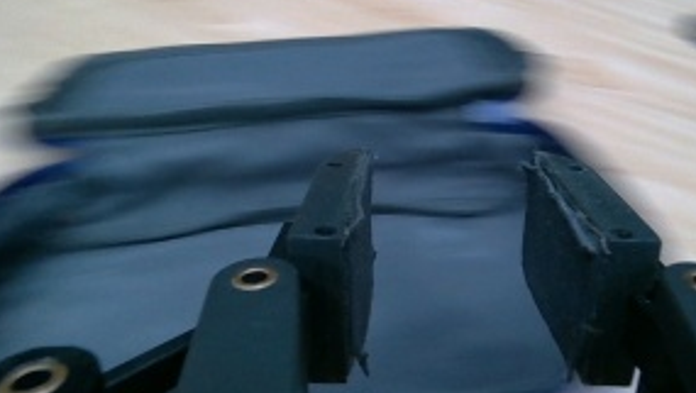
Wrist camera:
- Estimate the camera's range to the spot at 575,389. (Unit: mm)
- 169 millimetres
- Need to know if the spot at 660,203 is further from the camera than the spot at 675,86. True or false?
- false
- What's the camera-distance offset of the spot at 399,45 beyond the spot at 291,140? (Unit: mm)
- 43 millimetres
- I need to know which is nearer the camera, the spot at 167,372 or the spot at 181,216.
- the spot at 167,372
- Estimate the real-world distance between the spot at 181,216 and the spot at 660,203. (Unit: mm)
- 200 millimetres
